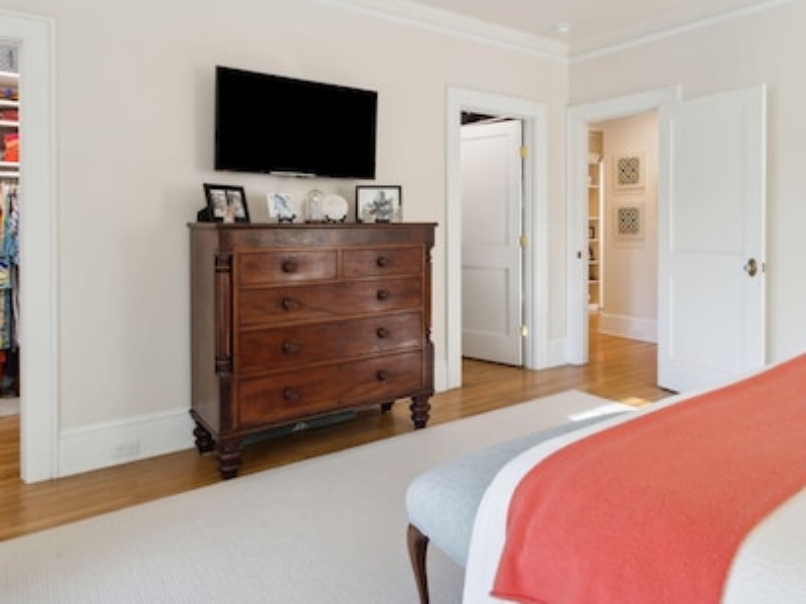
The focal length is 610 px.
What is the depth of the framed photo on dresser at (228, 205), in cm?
323.6
